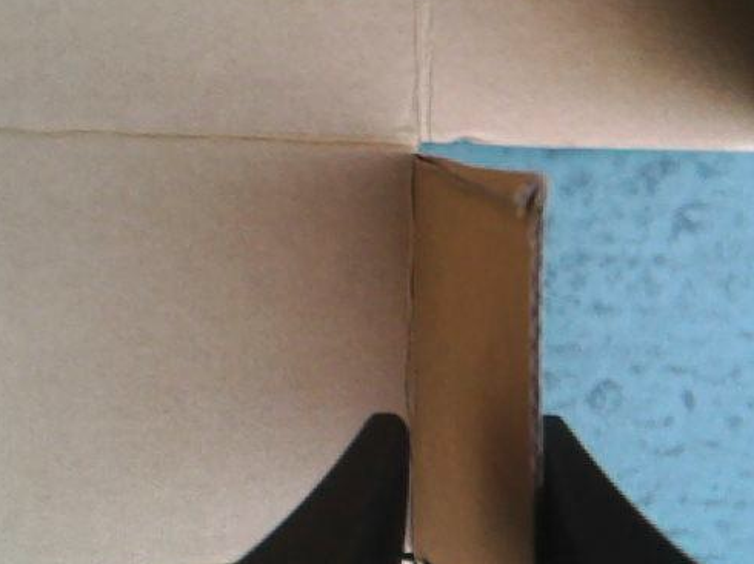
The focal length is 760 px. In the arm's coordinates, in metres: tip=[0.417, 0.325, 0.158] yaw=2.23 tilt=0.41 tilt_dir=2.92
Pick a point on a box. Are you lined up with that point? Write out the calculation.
Box: at (205, 205)
Going straight down, the gripper lands at: (390, 387)
Error right in the image ≈ -0.039 m
Error up in the image ≈ 0.041 m
Image right, in the arm's axes = (cos(yaw), sin(yaw)) = (cos(2.23), sin(2.23)) = (-0.612, 0.790)
Image up, in the arm's axes = (-sin(yaw), cos(yaw)) = (-0.790, -0.612)
Move = error right · image right + error up · image up = -0.039 · (-0.612, 0.790) + 0.041 · (-0.790, -0.612) = (-0.009, -0.056) m
New position = tip + move = (0.417, 0.325) + (-0.009, -0.056) = (0.408, 0.269) m
Length of the move = √((-0.009)² + (-0.056)²) = 0.057 m
Lined up (within 0.02 m)? 0.057 ≥ 0.02, so no
